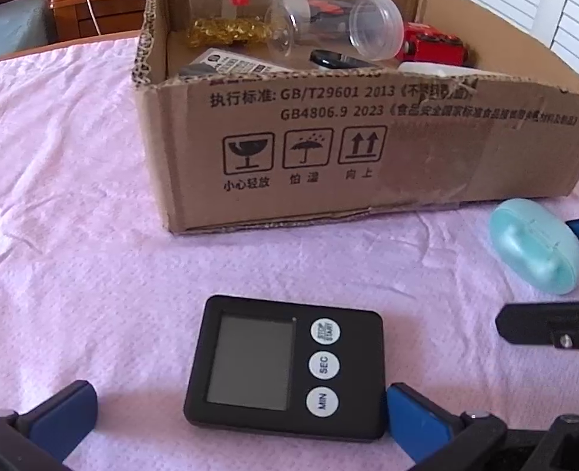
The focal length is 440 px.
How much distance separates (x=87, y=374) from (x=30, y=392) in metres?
0.025

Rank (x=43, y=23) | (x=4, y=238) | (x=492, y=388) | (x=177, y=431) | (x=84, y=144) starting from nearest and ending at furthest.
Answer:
1. (x=177, y=431)
2. (x=492, y=388)
3. (x=4, y=238)
4. (x=84, y=144)
5. (x=43, y=23)

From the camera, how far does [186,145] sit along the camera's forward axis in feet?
0.526

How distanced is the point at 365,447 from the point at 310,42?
281mm

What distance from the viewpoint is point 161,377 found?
0.149 meters

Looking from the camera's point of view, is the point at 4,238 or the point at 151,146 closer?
the point at 151,146

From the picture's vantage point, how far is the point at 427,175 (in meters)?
0.204

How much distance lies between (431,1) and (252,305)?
35.4 cm

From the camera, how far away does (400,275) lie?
0.195m

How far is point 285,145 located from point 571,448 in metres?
0.143

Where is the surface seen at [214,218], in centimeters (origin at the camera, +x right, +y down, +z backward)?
(-3.3, -0.8, -19.2)

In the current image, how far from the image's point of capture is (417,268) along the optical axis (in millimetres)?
198

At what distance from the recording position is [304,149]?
177 millimetres

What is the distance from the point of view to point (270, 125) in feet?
0.538

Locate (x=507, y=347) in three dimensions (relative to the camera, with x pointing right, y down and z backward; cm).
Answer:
(9.7, 4.6, -17.2)

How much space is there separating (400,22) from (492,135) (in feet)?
0.474

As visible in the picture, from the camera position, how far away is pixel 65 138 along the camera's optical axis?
9.69 inches

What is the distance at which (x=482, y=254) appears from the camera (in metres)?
0.210

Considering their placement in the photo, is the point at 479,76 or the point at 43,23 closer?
the point at 479,76

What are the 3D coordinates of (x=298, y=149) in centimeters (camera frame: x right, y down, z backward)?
(0.4, -3.5, -17.6)

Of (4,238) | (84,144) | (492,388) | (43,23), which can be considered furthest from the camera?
(43,23)
